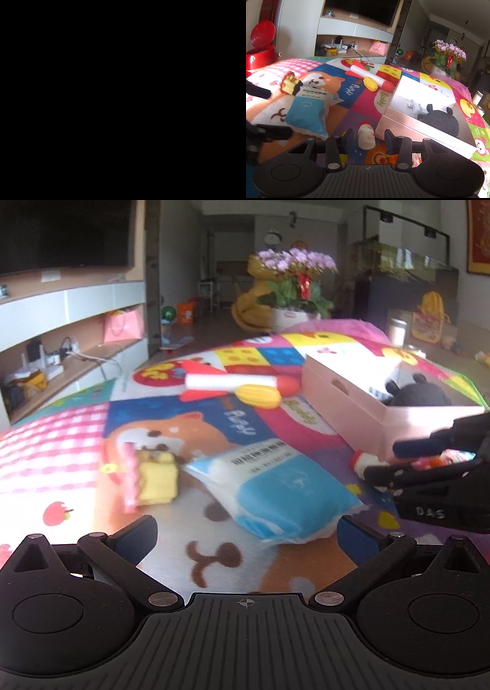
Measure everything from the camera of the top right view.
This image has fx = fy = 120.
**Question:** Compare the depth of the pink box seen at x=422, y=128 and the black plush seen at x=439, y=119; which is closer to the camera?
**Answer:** The pink box.

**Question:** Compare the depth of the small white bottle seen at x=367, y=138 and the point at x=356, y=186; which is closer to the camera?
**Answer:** The point at x=356, y=186.

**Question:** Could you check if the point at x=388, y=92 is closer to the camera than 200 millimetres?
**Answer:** No.

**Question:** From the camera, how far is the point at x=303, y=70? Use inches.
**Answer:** 13.6 inches.

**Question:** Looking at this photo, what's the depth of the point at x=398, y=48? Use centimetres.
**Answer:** 276.1 centimetres.

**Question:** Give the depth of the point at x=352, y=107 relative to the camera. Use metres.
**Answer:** 0.256 metres.

